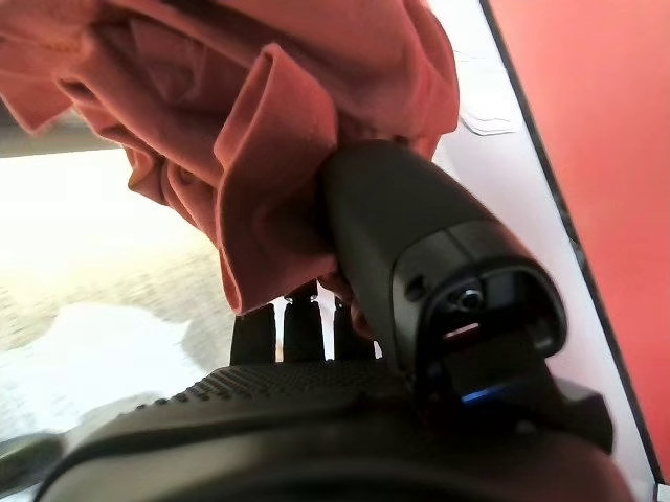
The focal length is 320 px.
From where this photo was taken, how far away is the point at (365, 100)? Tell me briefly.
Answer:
10.3cm from the camera.
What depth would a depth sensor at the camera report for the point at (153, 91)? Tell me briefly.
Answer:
About 10.0cm.
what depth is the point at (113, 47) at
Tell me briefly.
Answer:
I'd estimate 9.6cm.
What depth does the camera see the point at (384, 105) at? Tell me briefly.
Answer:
10.3cm or so.
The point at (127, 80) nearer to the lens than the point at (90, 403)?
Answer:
Yes.
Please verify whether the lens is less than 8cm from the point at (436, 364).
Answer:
Yes.
